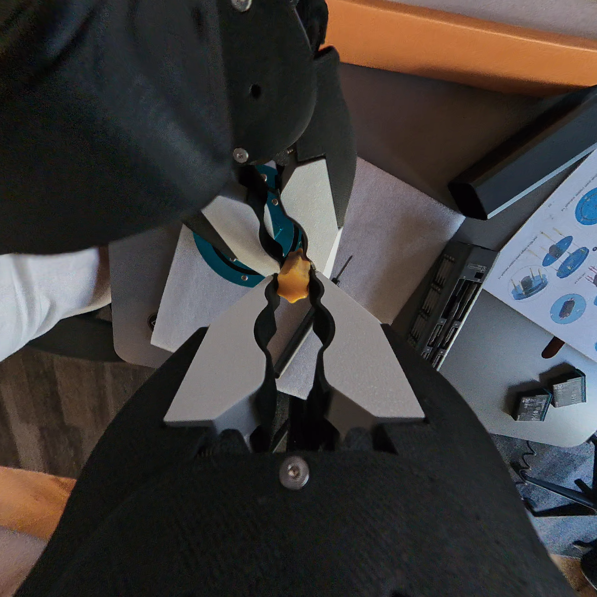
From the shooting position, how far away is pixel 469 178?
0.236 metres

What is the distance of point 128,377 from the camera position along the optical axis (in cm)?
128.1

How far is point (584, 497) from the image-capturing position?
131.7 centimetres

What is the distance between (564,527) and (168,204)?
9.738 feet

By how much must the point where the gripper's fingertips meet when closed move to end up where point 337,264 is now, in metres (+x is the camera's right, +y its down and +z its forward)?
(0.047, -0.027, 0.144)

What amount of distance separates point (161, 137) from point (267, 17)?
74mm

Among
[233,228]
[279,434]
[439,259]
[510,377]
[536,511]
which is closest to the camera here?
[233,228]

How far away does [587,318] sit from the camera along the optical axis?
0.313 meters

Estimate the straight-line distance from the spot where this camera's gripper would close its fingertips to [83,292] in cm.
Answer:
33.6

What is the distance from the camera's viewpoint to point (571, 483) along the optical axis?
151.0 centimetres

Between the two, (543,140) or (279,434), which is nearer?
(543,140)

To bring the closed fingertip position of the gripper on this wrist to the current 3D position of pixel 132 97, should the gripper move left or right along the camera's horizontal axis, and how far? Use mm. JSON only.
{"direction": "left", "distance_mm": 19}

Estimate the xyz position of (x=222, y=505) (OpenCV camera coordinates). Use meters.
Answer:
(-0.014, 0.038, 0.046)

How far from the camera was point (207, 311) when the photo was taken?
322 mm

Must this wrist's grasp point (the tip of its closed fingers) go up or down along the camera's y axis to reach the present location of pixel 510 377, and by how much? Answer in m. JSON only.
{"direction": "down", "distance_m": 0.127}

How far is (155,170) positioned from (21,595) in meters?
0.069

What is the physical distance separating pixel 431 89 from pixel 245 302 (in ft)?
0.897

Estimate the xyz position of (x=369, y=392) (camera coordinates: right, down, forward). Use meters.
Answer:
(0.020, 0.026, 0.070)

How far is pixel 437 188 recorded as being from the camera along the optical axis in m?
0.266

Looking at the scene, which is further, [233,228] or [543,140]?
[543,140]

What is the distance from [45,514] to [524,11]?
275.5 cm

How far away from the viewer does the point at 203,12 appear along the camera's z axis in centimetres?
3.5

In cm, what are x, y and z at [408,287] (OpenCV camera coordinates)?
(13.5, -1.4, 30.6)

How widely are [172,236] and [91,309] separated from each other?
0.226m

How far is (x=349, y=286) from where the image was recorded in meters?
0.307

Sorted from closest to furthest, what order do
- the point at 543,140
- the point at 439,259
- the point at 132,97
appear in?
1. the point at 132,97
2. the point at 543,140
3. the point at 439,259

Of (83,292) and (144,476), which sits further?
(83,292)
